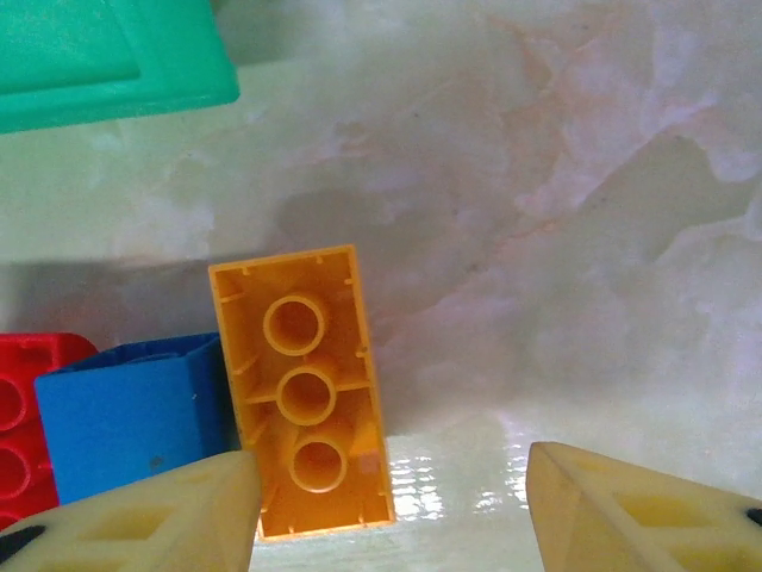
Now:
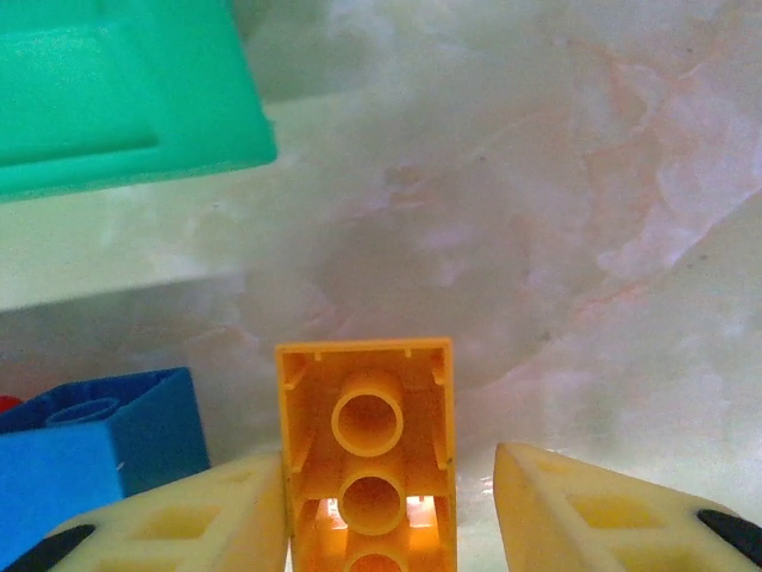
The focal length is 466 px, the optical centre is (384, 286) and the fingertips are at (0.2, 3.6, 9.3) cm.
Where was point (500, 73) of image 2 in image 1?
[430, 43]
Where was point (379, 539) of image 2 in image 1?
[315, 428]
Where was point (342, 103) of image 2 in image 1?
[298, 67]
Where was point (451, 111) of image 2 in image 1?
[390, 75]
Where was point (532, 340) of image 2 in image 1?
[462, 271]
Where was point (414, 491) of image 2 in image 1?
[344, 386]
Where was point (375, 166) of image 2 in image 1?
[327, 121]
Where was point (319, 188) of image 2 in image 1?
[279, 140]
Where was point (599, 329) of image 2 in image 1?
[518, 261]
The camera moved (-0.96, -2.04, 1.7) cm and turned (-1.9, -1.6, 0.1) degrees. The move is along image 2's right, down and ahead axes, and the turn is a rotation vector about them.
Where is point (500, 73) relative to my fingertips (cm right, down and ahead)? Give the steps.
Same point in image 1: (430, 43)
Lens distortion: small
Without the rotation = (430, 43) rotated by (1.9, 1.6, -0.1) degrees = (444, 22)
Shift in x = 444 - 500 = -56 px
Pixels from centre = 444 - 384 = 60 px
Depth = (focal length * move right - pixels from centre * move ahead) / shift = (466 * (-0.96) - 60 * 1.7) / (-56) = (-447.36 - 102) / (-56) = -549.36 / (-56) = 9.8 cm
Right of the camera = (x - centre x) * depth / focal length = (500 - 384) * 9.8 / 466 = 2.4 cm
Down from the camera = (y - centre y) * depth / focal length = (73 - 286) * 9.8 / 466 = -4.5 cm
Offset = (right, down, depth) - fingertips = (2.4, -4.5, 9.8) - (0.2, 3.6, 9.3) = (2.2, -8.1, 0.5) cm
Between the fingers? no
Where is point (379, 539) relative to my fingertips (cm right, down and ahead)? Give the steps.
Same point in image 1: (315, 428)
Lens distortion: small
Without the rotation = (315, 428) rotated by (1.9, 1.6, -0.1) degrees = (329, 411)
Shift in y = 411 - 539 = -128 px
Pixels from centre = 411 - 286 = 125 px
Depth = (focal length * move down - pixels from centre * move ahead) / shift = (466 * (-2.04) - 125 * 1.7) / (-128) = (-950.64 - 212.5) / (-128) = -1163.14 / (-128) = 9.1 cm
Right of the camera = (x - centre x) * depth / focal length = (379 - 384) * 9.1 / 466 = -0.1 cm
Down from the camera = (y - centre y) * depth / focal length = (539 - 286) * 9.1 / 466 = 4.9 cm
Offset = (right, down, depth) - fingertips = (-0.1, 4.9, 9.1) - (0.2, 3.6, 9.3) = (-0.3, 1.3, -0.2) cm
Between the fingers? maybe
